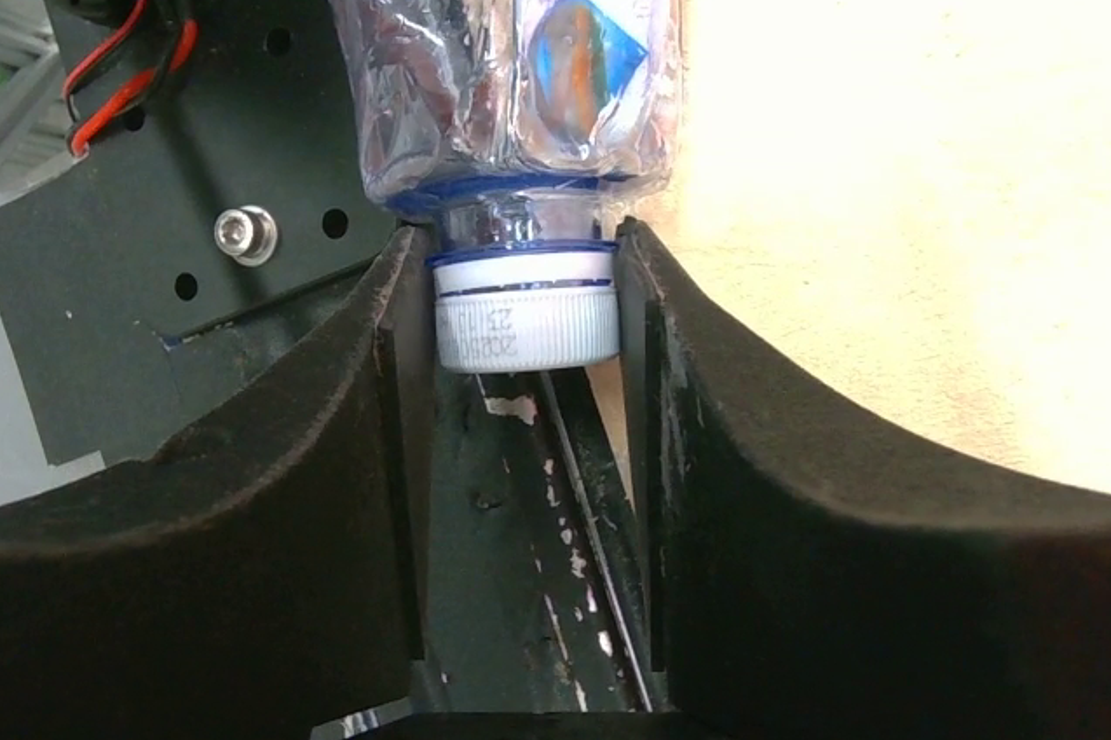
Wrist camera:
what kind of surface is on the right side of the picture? a pale, wood-like surface
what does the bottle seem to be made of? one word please plastic
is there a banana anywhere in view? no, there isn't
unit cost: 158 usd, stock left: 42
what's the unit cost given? the unit cost is 158 usd.
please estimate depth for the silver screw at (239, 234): approx. 17.4 centimeters
